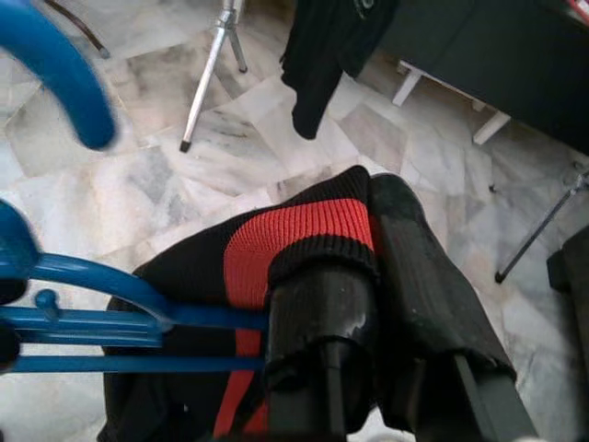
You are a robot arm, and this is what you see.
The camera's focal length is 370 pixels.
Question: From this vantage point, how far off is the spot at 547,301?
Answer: Depth: 48.1 in.

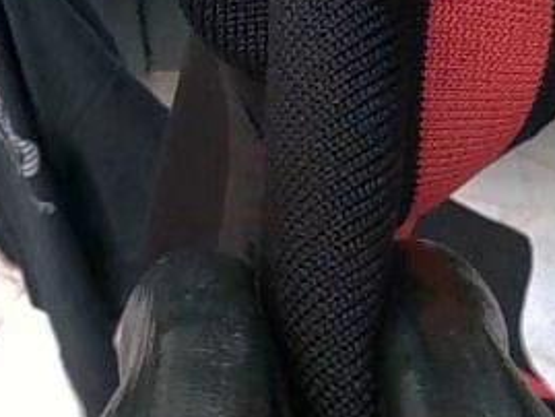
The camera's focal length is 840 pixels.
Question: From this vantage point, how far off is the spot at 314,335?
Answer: Depth: 2.8 in.

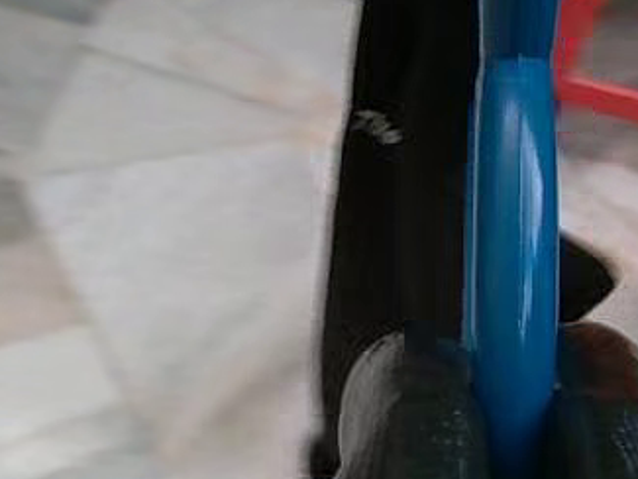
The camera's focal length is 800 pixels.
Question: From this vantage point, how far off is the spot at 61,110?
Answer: Depth: 43.6 in.

